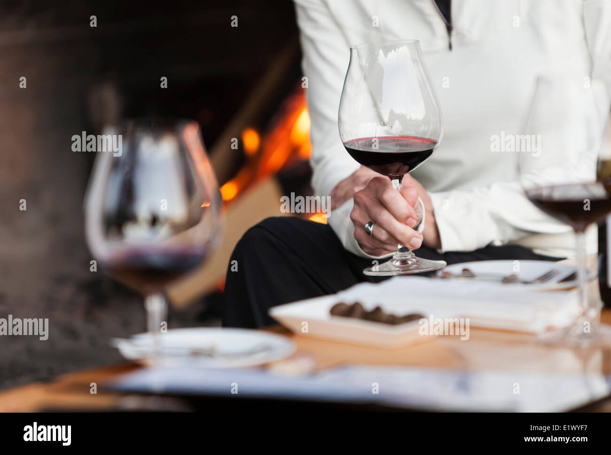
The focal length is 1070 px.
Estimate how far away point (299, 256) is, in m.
1.428
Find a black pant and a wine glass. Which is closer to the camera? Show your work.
Black pant: pixel (311, 266), depth ≈ 141.7 cm
Wine glass: pixel (152, 208), depth ≈ 79.6 cm
Depths: 79.6 < 141.7
Closer: wine glass
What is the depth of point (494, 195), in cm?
146.7
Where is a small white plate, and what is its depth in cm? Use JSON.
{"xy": [209, 342], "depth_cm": 90.6}
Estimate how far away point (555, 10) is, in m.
1.590
